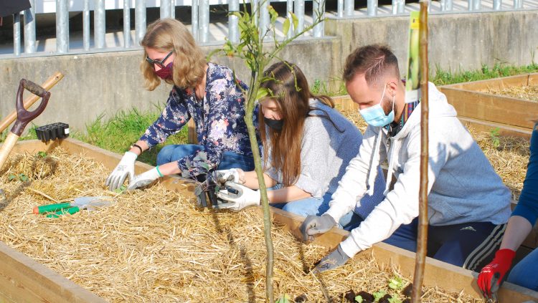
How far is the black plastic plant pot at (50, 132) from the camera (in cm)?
478.1
